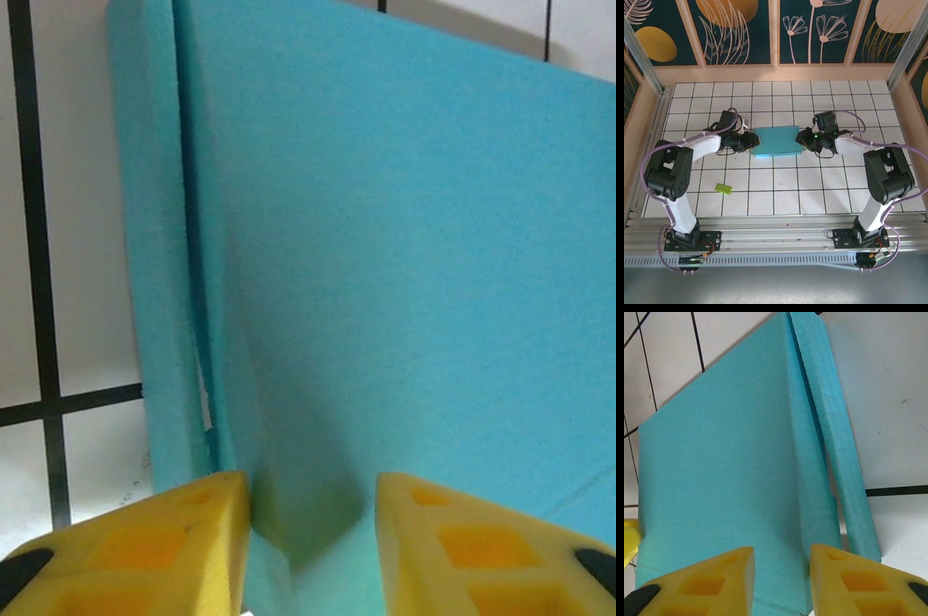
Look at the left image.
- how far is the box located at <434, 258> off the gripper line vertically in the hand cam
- Up by 28 millimetres.
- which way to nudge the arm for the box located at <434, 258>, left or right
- Right.
